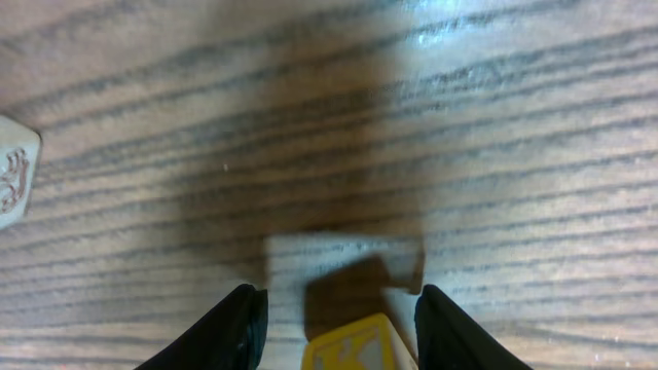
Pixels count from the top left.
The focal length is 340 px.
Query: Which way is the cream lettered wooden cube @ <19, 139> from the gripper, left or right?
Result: Left
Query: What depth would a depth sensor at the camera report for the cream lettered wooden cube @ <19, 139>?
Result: 0.09m
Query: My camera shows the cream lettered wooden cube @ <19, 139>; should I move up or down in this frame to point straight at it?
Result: Up
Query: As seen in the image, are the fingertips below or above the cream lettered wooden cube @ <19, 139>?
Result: Below
